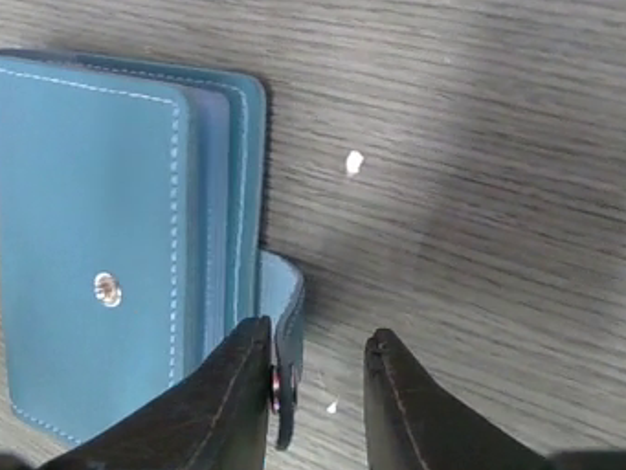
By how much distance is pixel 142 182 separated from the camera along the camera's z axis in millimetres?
162

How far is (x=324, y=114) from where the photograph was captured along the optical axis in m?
0.16

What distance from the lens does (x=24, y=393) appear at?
0.20 metres

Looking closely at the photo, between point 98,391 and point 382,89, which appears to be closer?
point 382,89

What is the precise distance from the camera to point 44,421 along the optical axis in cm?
20.3

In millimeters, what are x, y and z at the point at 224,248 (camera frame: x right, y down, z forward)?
(-20, 3, 167)

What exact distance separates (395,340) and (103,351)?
0.09 meters

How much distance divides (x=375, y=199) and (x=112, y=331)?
0.243ft

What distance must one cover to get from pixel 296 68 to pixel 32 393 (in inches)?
4.71

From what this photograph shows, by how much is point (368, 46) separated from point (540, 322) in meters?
0.07

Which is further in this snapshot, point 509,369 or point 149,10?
point 149,10

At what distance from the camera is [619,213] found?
0.13 m

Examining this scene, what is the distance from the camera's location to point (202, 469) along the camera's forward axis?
0.07 meters

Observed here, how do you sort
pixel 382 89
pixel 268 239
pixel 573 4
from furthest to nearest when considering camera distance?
pixel 268 239 > pixel 382 89 > pixel 573 4

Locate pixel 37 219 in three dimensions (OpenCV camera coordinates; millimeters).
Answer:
(-69, -4, 182)

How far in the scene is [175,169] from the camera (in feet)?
0.51

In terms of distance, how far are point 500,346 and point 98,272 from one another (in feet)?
0.32

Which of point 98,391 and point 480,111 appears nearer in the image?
point 480,111

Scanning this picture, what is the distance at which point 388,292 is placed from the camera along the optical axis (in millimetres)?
162

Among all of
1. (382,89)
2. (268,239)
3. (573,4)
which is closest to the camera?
(573,4)

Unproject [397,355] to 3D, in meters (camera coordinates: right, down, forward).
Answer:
(0.014, 0.020, 0.121)

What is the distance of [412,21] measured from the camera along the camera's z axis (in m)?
0.14

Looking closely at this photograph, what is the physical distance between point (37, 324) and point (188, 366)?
1.99 inches
